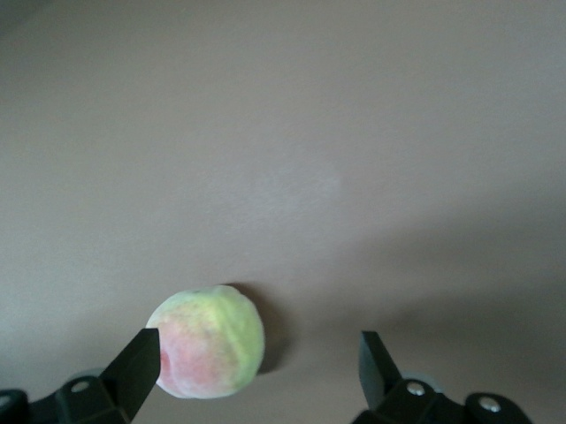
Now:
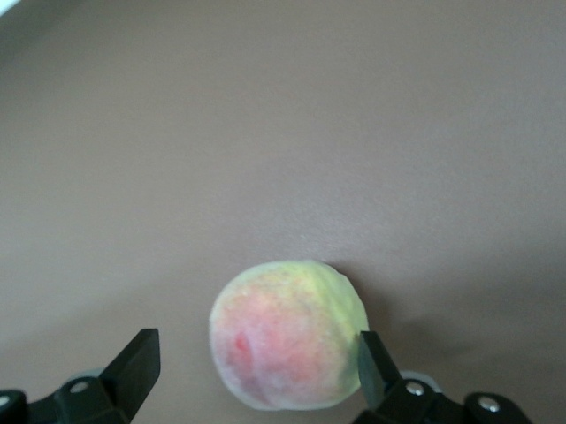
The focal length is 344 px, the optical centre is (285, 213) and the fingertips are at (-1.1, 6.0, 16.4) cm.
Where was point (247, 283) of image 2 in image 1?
[168, 312]
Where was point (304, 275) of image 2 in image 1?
[209, 307]
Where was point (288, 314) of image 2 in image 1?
[194, 338]
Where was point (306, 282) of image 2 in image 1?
[209, 313]
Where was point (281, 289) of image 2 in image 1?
[191, 319]
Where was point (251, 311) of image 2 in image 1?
[169, 334]
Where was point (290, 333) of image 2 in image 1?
[194, 352]
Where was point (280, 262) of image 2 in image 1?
[195, 294]
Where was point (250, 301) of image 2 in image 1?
[169, 327]
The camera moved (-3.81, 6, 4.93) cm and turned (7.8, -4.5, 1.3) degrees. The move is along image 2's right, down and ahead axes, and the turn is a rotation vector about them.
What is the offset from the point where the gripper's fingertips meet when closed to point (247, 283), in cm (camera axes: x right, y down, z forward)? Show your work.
In image 1: (168, 312)
Lens distortion: small
Without the rotation = (168, 312) rotated by (-7.8, 4.5, -1.3) degrees = (195, 365)
Parallax in y = 365 - 283 = 82 px
Pixels from centre = 365 - 213 = 152 px
Depth = (focal length × move down - pixels from centre × move ahead) / parallax = (344 × 6 - 152 × 4.93) / 82 = (2064 - 749.36) / 82 = 1314.64 / 82 = 16.0 cm
Right of the camera = (x - centre x) × depth / focal length = (247 - 285) × 16.0 / 344 = -1.8 cm
Down from the camera = (y - centre y) × depth / focal length = (283 - 213) × 16.0 / 344 = 3.3 cm
Offset = (right, down, depth) - fingertips = (-1.8, 3.3, 16.0) - (-1.1, 6.0, 16.4) = (-0.7, -2.7, -0.4) cm
Between the fingers? no
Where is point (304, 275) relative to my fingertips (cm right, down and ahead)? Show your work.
In image 1: (209, 307)
Lens distortion: small
Without the rotation = (209, 307) rotated by (-7.8, 4.5, -1.3) degrees = (237, 359)
Parallax in y = 359 - 275 = 84 px
Pixels from centre = 359 - 213 = 146 px
Depth = (focal length × move down - pixels from centre × move ahead) / parallax = (344 × 6 - 146 × 4.93) / 84 = (2064 - 719.78) / 84 = 1344.22 / 84 = 16.0 cm
Right of the camera = (x - centre x) × depth / focal length = (304 - 285) × 16.0 / 344 = 0.9 cm
Down from the camera = (y - centre y) × depth / focal length = (275 - 213) × 16.0 / 344 = 2.9 cm
Offset = (right, down, depth) - fingertips = (0.9, 2.9, 16.0) - (-1.1, 6.0, 16.4) = (2.0, -3.1, -0.4) cm
Between the fingers? no
